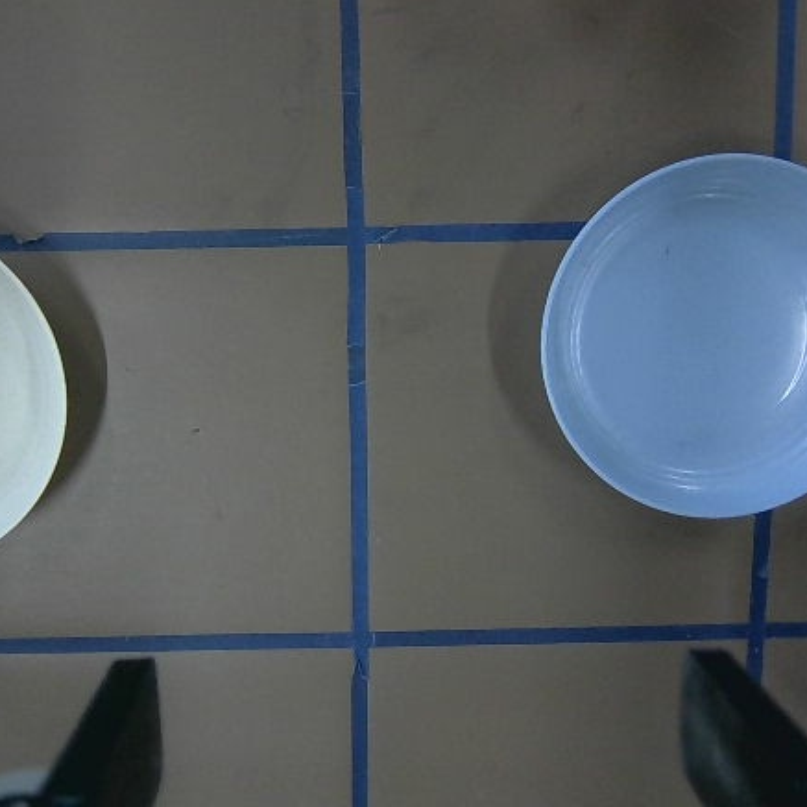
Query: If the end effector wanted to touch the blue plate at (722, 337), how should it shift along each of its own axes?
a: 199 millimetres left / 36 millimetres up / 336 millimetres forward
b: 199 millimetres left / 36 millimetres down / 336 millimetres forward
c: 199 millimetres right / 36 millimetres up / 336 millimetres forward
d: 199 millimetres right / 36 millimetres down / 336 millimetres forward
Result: c
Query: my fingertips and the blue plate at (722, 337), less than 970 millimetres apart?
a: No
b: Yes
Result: b
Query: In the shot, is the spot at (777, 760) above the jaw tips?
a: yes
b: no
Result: b
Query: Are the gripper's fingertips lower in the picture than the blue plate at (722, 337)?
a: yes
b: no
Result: a
